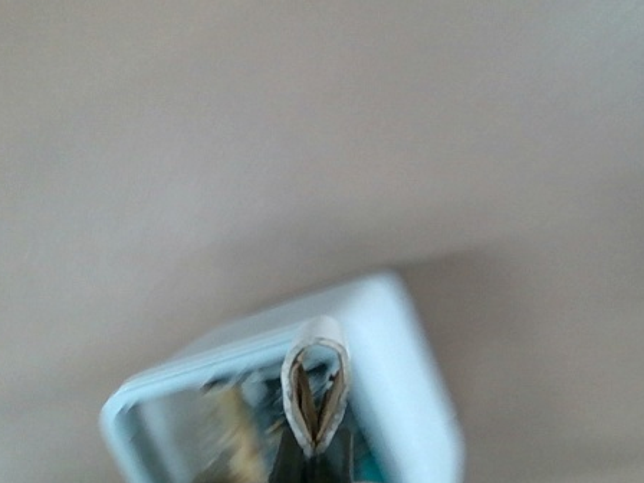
Q1. Find the depth of the surface at (370,370). No need to be exact. Say it as you would aloud.
A1. twenty-seven centimetres

Q2. Is the camera more than 40 centimetres away from the surface at (253,404)?
A2. no

Q3. Relative to the camera, is the surface at (568,452) nearer than the surface at (170,243)?
A3. yes

Q4. Less than 10 centimetres between the lens and the surface at (275,345)?
A4. no

Q5. For this image, is the camera closer to the surface at (269,449) or not, when compared with the surface at (278,456)?
A5. no

